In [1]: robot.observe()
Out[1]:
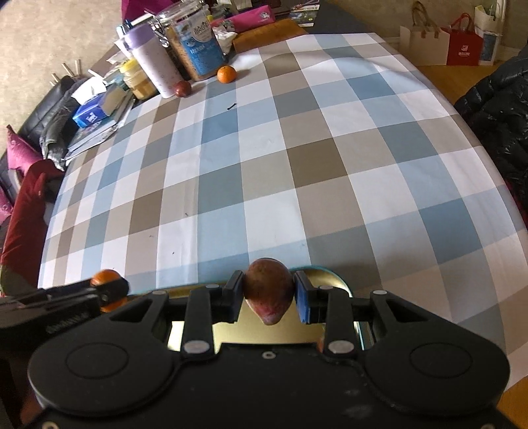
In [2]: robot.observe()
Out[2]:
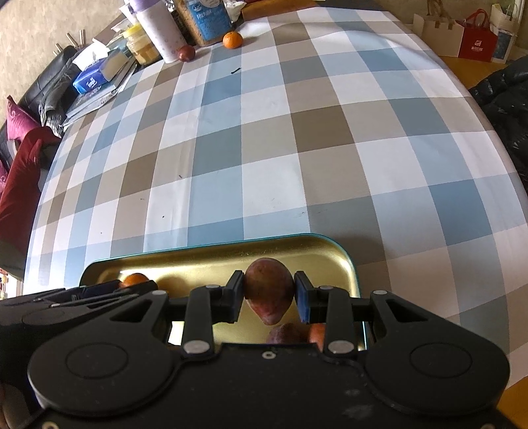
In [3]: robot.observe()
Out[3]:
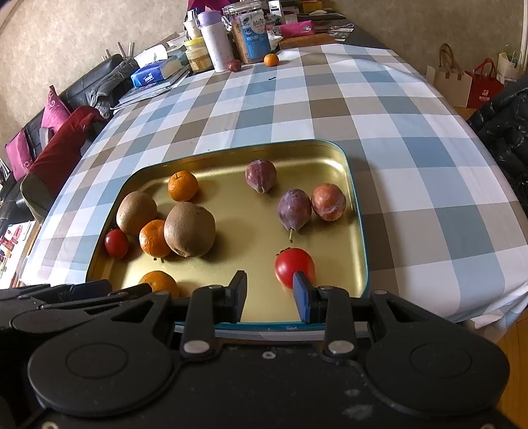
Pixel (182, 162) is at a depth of 12.5 inches.
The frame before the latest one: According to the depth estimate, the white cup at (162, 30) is 14.0 inches from the camera.
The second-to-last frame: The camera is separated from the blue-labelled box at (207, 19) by 14.1 inches.
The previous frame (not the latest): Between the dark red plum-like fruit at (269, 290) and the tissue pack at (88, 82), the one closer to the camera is the dark red plum-like fruit.
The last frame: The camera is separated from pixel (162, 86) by 25.3 inches.
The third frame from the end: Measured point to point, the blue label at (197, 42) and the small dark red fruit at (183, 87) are 4.1 inches apart.
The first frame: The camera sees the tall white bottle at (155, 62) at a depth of 15.8 inches.
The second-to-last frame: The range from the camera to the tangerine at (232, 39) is 14.5 inches.
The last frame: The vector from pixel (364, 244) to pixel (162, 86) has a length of 29.6 inches.
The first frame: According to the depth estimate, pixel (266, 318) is 5.1 inches from the camera.
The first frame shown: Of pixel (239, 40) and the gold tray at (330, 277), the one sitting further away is pixel (239, 40).
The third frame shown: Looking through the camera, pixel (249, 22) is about 19.2 inches away.
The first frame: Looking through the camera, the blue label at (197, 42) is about 15.2 inches away.
